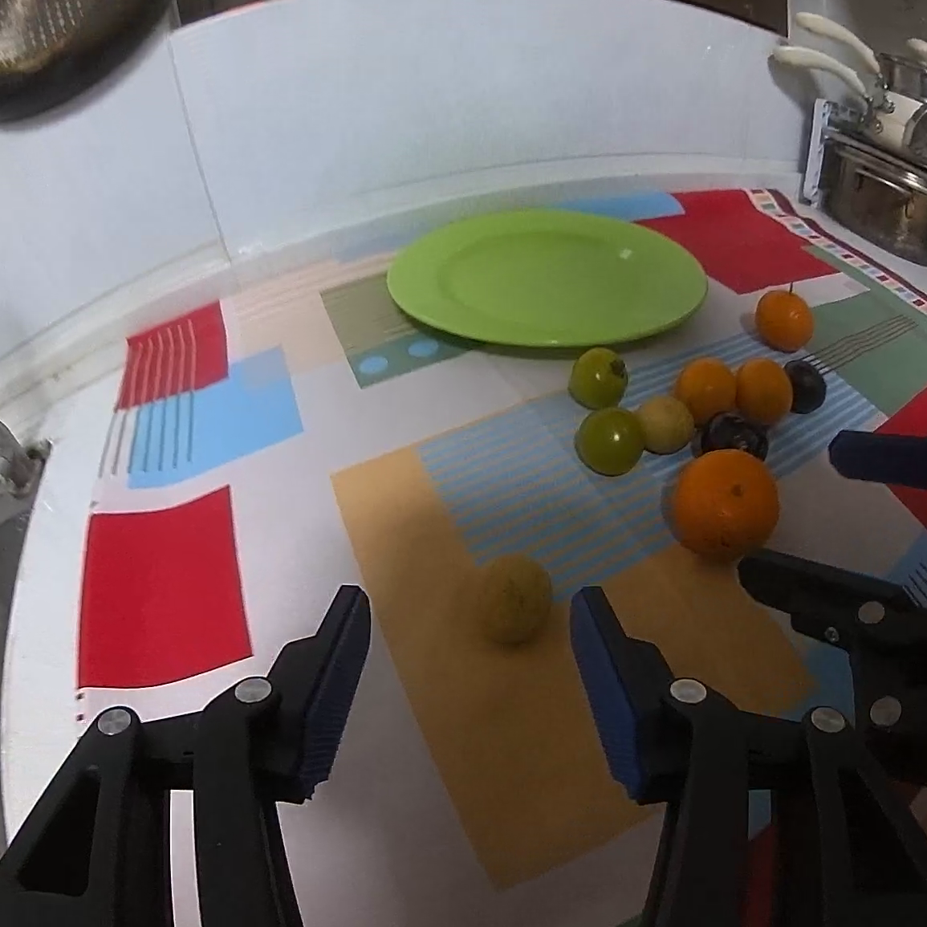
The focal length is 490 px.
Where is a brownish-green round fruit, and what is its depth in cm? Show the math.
Position in the image: (606, 443)
Endpoints: (575, 450), (642, 435)
Apparent span = sqrt((642 - 575)**2 + (450 - 435)**2) = 69 px
Actual span ~ 2.8 cm
Distance = focal length * actual span / apparent span = 490 * 2.8 / 69 = 19.9 cm
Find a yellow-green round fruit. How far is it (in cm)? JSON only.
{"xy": [664, 417], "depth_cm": 19.7}
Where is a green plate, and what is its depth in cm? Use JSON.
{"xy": [526, 276], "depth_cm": 32.8}
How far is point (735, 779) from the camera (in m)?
0.053
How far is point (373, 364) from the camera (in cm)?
27.8
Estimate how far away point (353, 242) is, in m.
0.360
